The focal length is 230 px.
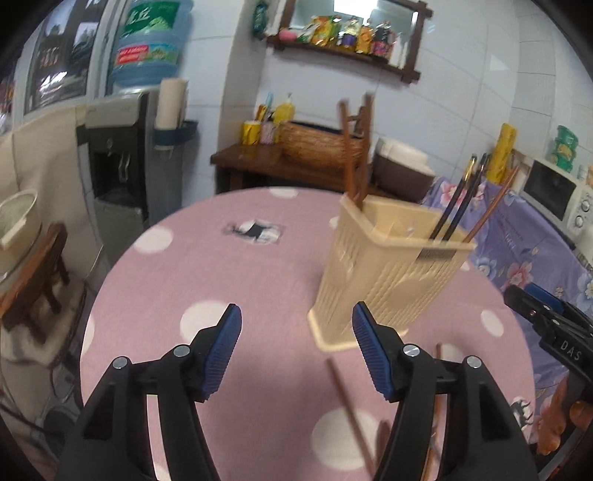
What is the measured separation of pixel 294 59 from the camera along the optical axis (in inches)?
33.38

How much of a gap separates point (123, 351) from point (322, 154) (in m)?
0.77

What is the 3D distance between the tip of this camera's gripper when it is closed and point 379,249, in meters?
0.07

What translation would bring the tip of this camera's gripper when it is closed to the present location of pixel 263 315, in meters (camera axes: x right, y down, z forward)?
(-0.040, 0.044, 0.129)

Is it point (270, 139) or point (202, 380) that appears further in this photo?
point (270, 139)

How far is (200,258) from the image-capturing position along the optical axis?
0.31 meters

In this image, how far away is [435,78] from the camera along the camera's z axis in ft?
2.54

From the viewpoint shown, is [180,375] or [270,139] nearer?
[180,375]

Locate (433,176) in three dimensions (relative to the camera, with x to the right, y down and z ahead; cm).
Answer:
(48.4, -25.5, 67.5)

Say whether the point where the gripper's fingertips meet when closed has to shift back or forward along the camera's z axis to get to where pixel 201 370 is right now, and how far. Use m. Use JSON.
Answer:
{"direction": "back", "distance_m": 0.065}

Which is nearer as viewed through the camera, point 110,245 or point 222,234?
point 222,234

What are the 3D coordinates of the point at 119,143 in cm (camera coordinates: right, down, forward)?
(-57.7, -34.4, 51.1)

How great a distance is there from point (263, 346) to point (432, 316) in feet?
0.86

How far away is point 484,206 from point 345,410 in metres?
1.17

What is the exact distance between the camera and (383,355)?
7.4 centimetres

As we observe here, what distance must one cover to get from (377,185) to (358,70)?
2.180ft

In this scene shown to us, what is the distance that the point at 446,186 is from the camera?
2.404 ft

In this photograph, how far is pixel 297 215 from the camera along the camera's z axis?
1.556 ft

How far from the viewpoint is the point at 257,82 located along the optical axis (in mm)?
902

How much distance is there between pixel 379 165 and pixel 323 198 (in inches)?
12.19

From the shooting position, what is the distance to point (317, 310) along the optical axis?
0.826ft

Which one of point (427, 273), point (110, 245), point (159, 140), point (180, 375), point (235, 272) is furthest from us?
point (110, 245)

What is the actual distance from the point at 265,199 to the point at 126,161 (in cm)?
54.2

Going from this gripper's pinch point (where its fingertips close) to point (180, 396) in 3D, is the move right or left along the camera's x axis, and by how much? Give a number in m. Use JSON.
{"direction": "left", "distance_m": 0.034}

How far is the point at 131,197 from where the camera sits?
0.65 metres

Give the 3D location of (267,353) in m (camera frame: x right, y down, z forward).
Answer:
(-0.032, 0.111, 0.219)

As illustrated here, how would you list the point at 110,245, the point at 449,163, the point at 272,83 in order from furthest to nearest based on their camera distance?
the point at 449,163 → the point at 272,83 → the point at 110,245
